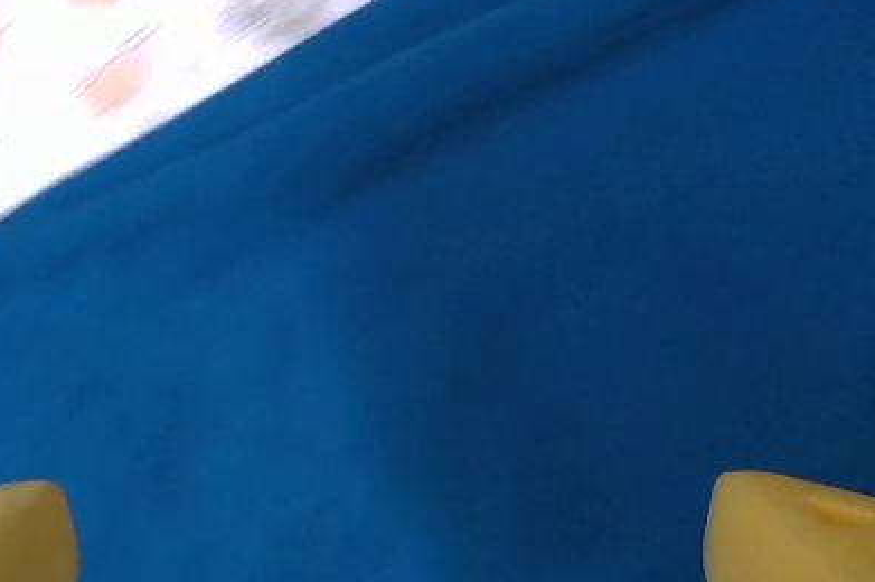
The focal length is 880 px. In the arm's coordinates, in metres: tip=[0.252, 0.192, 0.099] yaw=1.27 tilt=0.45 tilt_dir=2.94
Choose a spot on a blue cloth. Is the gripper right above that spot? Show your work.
Blue cloth: pixel (386, 365)
Going straight down, the gripper lands at: (406, 368)
Offset right in the picture ≈ -0.004 m
Offset up in the picture ≈ 0.001 m
Picture right, in the arm's axes = (cos(yaw), sin(yaw)) = (cos(1.27), sin(1.27)) = (0.296, 0.955)
Picture up, in the arm's axes = (-sin(yaw), cos(yaw)) = (-0.955, 0.296)
Move = offset right * picture right + offset up * picture up = -0.004 * (0.296, 0.955) + 0.001 * (-0.955, 0.296) = (-0.002, -0.004) m
New position = tip + move = (0.252, 0.192) + (-0.002, -0.004) = (0.250, 0.188) m
Distance to move = sqrt((-0.002)^2 + (-0.004)^2) = 0.004 m
Lined up (within 0.02 m)? 0.004 < 0.02, so yes
